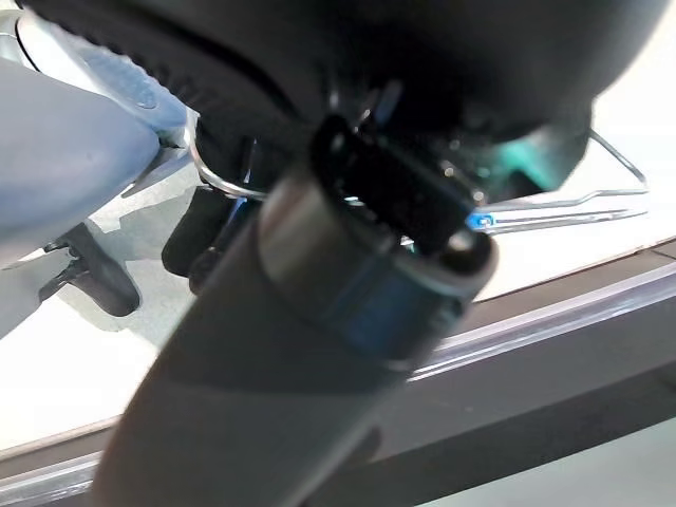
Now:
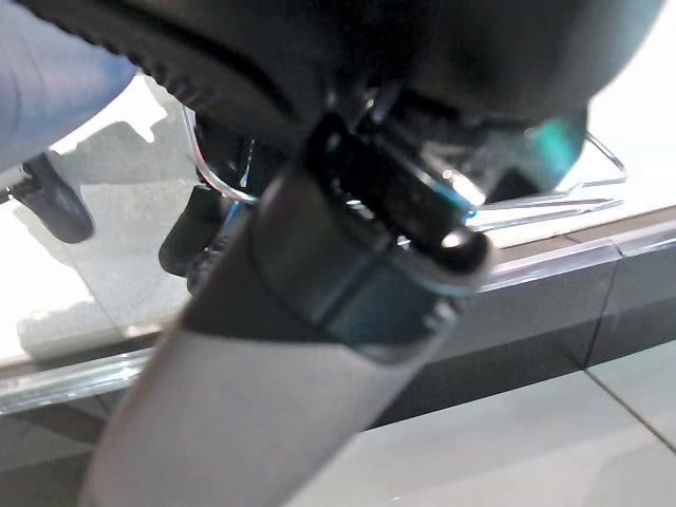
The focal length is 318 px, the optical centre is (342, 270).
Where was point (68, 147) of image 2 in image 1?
[110, 222]
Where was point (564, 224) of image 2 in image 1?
[652, 237]
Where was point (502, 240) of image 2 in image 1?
[577, 264]
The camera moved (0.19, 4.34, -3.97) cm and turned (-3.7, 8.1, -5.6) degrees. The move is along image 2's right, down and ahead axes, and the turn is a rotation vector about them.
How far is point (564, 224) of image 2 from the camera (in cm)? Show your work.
Match in image 1: (652, 237)
Lens distortion: small
Without the rotation = (652, 237) rotated by (3.7, -8.1, 5.6) degrees = (578, 246)
Parallax in y = 246 - 224 = 22 px
Pixels from centre = 246 - 270 = -24 px
Depth = (focal length * move down - pixels from centre * move ahead) / parallax = (318 * 4.34 - (-24) * (-3.97)) / 22 = (1380.12 - 95.28) / 22 = 1284.84 / 22 = 58.4 cm
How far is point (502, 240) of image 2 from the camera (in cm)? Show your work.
Match in image 1: (577, 264)
Lens distortion: small
Without the rotation = (577, 264) rotated by (3.7, -8.1, 5.6) degrees = (514, 264)
Parallax in y = 264 - 240 = 24 px
Pixels from centre = 264 - 270 = -6 px
Depth = (focal length * move down - pixels from centre * move ahead) / parallax = (318 * 4.34 - (-6) * (-3.97)) / 24 = (1380.12 - 23.82) / 24 = 1356.3 / 24 = 56.5 cm
